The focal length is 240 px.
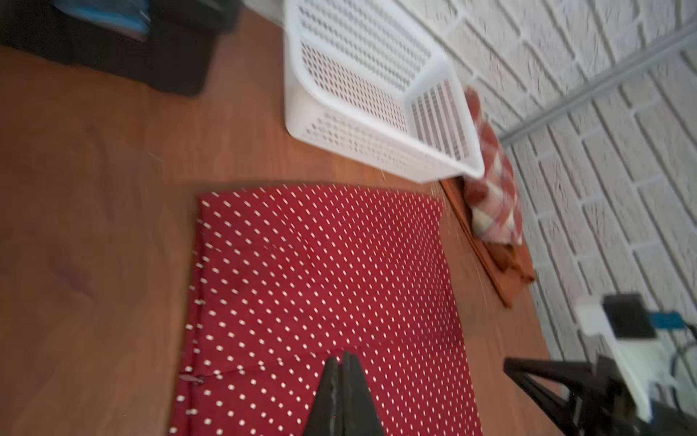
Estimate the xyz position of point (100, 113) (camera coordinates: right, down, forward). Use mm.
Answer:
(-208, -88, 209)

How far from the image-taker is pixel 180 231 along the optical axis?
0.715 ft

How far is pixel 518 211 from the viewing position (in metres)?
0.56

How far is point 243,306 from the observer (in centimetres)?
22.4

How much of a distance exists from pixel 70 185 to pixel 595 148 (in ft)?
3.03

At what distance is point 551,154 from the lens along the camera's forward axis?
0.66 meters

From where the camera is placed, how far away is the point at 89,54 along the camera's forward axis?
20.0cm

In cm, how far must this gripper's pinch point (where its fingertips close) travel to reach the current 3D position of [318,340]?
17.8

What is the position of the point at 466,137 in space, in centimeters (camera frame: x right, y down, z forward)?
(21.3, -13.9, 42.3)

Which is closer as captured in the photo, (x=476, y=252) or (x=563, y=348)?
(x=476, y=252)

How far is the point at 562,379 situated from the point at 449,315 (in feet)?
0.48

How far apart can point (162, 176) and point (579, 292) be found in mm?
840

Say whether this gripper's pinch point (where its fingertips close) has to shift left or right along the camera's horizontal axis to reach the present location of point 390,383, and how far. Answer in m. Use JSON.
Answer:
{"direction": "right", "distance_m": 0.055}

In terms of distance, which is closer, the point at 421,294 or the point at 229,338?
the point at 229,338

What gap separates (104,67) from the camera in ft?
0.70

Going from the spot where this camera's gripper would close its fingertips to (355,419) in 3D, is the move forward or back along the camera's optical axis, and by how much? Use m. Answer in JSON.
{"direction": "back", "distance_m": 0.033}

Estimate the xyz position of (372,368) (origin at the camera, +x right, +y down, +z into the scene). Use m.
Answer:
(0.033, 0.158, 0.282)

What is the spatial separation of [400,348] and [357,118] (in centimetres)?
26.8

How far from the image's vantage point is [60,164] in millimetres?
185

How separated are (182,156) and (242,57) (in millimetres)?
159

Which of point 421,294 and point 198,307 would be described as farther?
point 421,294

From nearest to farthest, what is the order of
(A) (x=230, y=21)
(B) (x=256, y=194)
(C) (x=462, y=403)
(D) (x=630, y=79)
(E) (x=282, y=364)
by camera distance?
(A) (x=230, y=21), (E) (x=282, y=364), (B) (x=256, y=194), (C) (x=462, y=403), (D) (x=630, y=79)

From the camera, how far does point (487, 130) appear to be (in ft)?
1.85

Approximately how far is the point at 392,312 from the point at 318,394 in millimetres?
271

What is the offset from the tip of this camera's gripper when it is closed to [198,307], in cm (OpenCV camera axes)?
(-12.3, 1.6, 11.0)

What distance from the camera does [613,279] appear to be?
1.785 ft

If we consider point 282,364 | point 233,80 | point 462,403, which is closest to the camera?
point 282,364
